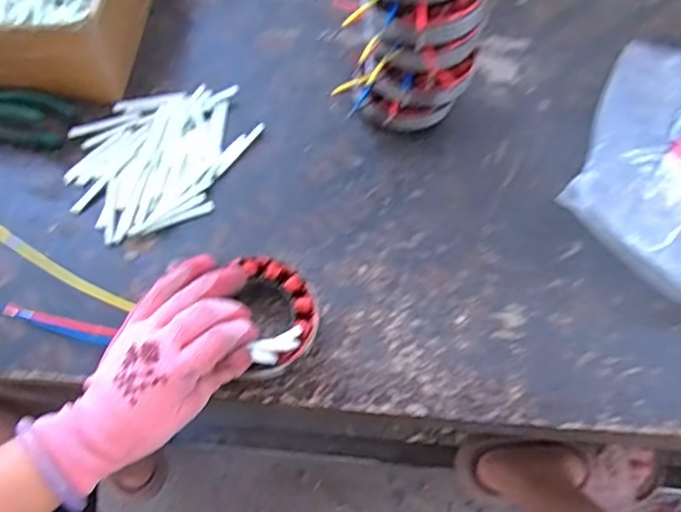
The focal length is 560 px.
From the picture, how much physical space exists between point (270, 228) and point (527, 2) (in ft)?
1.165

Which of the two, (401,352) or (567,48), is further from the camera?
(567,48)

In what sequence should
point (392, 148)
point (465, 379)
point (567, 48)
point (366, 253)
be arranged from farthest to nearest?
point (567, 48)
point (392, 148)
point (366, 253)
point (465, 379)

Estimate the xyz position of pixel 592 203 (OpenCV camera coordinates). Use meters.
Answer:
(0.174, -0.035, 0.418)

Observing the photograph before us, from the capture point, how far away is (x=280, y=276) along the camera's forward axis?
413 millimetres

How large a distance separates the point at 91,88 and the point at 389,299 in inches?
12.45

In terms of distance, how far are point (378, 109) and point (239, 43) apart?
171 mm

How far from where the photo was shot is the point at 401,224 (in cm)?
46.9

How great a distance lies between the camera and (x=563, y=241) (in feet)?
1.539

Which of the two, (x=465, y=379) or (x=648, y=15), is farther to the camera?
(x=648, y=15)

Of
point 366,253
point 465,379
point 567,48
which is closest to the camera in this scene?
point 465,379

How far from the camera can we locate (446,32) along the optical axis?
0.412 metres

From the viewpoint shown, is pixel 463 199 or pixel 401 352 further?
pixel 463 199

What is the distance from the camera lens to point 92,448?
1.088 ft

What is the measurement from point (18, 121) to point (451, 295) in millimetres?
400

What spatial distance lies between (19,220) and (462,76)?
38.3cm

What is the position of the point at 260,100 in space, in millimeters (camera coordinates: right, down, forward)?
(-76, -142, 519)

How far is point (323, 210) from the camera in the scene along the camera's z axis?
0.471 m

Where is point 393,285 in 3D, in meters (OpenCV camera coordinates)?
(0.040, 0.024, 0.446)

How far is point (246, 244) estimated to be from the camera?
0.456m

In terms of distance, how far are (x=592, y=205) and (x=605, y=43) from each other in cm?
23.2

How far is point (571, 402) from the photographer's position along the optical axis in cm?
41.0

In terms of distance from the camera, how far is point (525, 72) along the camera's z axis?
550 millimetres
